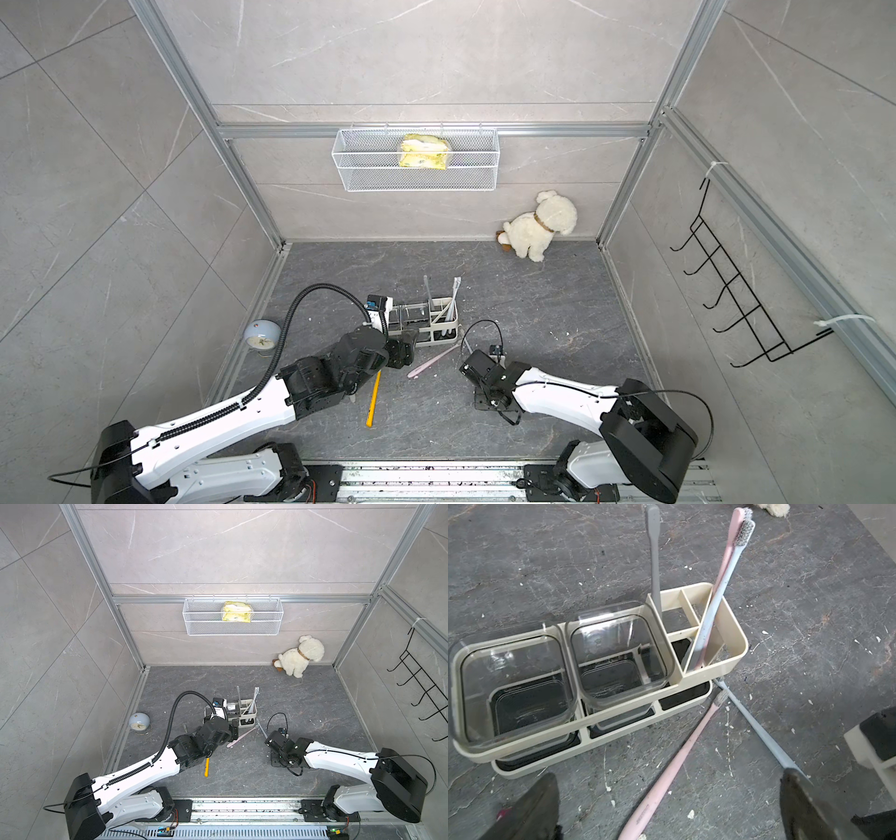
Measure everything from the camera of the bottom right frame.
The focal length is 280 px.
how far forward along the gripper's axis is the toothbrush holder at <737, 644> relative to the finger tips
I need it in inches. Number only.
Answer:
6.8
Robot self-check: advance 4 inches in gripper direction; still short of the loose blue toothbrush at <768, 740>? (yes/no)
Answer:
Yes.
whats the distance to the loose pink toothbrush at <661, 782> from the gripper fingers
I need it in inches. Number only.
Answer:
8.2
